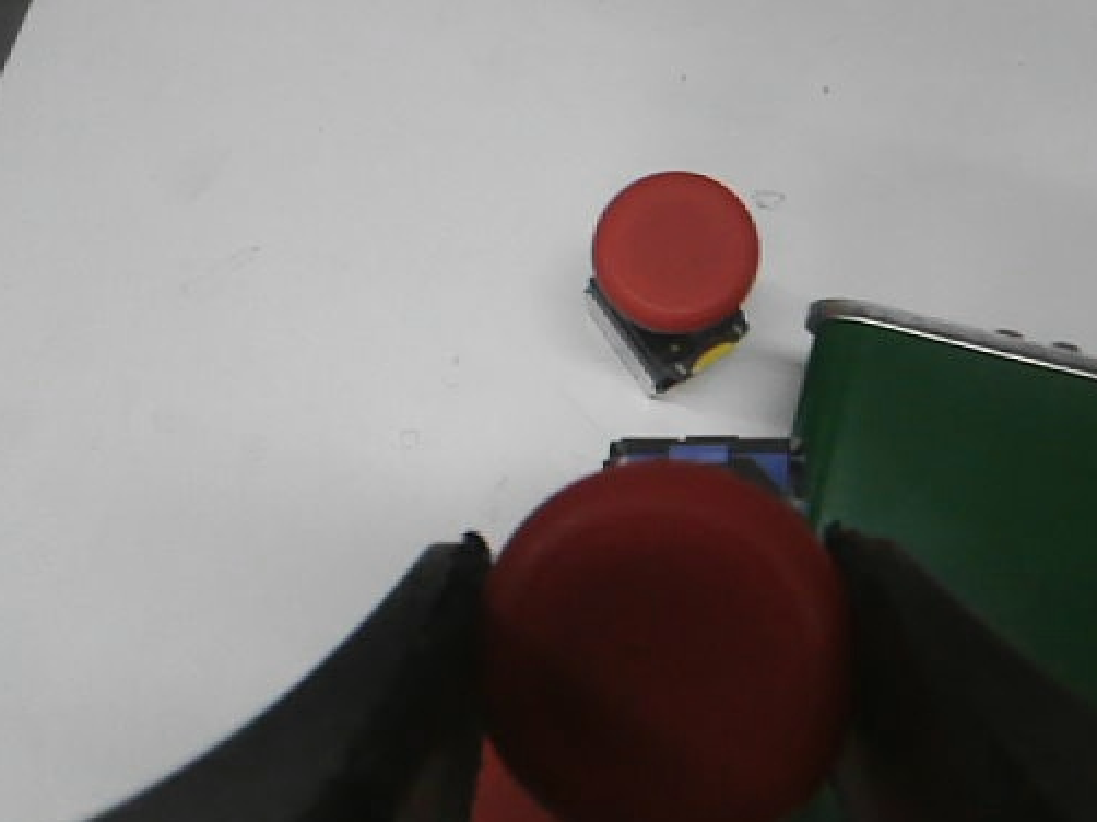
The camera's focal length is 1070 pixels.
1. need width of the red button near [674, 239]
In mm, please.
37 mm, roughly.
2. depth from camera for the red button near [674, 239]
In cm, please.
24.2 cm.
